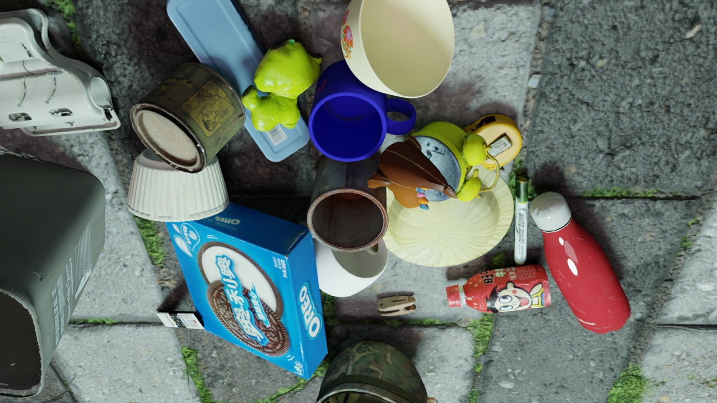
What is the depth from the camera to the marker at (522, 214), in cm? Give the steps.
Opposite edges: (522, 175), (520, 265)
Real span across the line of sight ≈ 11.9 cm
Span in the image = √((522 − 520)² + (265 − 175)²) = 90 px
Focal length ≈ 510 px
Distance from the camera = focal length × real span / span in the image = 510 × 11.9 / 90 = 67.4 cm
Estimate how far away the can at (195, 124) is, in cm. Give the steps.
Opposite edges: (153, 153), (227, 80)
Real span across the line of sight ≈ 10.7 cm
Span in the image = √((227 − 153)² + (153 − 80)²) = 104 px
Distance from the camera = focal length × real span / span in the image = 510 × 10.7 / 104 = 52.5 cm
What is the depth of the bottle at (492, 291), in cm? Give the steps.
Opposite edges: (447, 297), (549, 284)
Real span across the line of sight ≈ 14.5 cm
Span in the image = √((549 − 447)² + (297 − 284)²) = 103 px
Distance from the camera = focal length × real span / span in the image = 510 × 14.5 / 103 = 71.8 cm
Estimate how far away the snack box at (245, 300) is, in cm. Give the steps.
Opposite edges: (166, 223), (308, 378)
Real span across the line of sight ≈ 27.8 cm
Span in the image = √((308 − 166)² + (378 − 223)²) = 210 px
Distance from the camera = focal length × real span / span in the image = 510 × 27.8 / 210 = 67.5 cm
